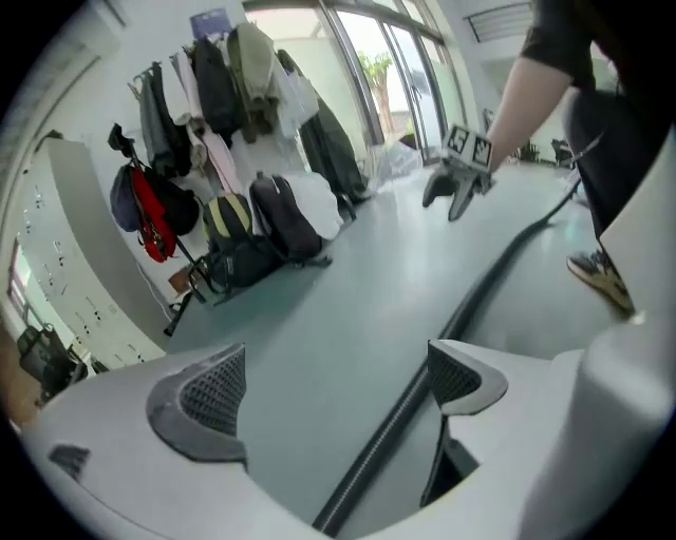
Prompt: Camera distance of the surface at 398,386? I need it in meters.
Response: 0.246 meters

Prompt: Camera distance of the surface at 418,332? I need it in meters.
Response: 0.320 meters

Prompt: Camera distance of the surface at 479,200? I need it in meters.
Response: 0.742 meters

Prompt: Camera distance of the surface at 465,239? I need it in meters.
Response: 0.514 meters

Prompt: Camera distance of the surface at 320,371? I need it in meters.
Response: 0.313 meters

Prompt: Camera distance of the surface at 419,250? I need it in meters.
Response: 0.554 meters

